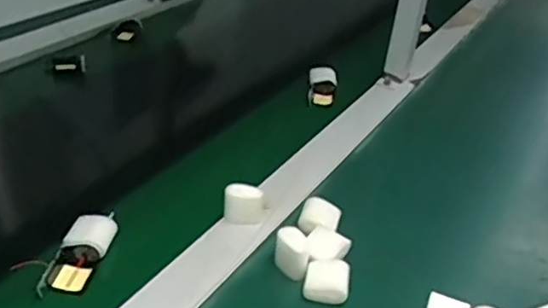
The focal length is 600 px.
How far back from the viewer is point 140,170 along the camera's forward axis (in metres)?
1.370

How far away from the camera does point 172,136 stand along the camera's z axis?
136.2cm

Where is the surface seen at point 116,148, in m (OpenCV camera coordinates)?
(-0.344, -0.013, 1.335)

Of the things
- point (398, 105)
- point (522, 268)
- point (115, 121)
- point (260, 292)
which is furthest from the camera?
point (115, 121)

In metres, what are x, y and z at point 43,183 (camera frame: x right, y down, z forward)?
(-0.532, 0.067, 1.422)

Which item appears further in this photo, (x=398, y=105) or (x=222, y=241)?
(x=398, y=105)

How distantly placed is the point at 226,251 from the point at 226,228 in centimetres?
2.2

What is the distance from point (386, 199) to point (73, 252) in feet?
2.004

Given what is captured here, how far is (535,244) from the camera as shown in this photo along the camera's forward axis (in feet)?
3.832

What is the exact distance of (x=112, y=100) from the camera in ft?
4.194

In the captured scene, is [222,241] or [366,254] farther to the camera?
[366,254]

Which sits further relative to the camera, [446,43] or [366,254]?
[446,43]

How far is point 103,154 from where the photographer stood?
4.378ft

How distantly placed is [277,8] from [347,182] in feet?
1.771

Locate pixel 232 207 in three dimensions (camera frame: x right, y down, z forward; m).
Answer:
(-0.040, 0.052, 0.587)

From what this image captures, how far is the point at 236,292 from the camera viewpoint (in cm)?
52.8

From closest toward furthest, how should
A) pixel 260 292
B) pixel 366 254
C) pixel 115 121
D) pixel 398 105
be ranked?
pixel 260 292, pixel 398 105, pixel 366 254, pixel 115 121

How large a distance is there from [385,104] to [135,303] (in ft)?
1.804

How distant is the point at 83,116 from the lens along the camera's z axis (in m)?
1.297

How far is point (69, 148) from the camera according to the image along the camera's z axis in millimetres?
1345

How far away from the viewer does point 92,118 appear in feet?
4.255

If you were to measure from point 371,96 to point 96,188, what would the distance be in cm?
73.7

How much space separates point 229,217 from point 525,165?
3.464 feet
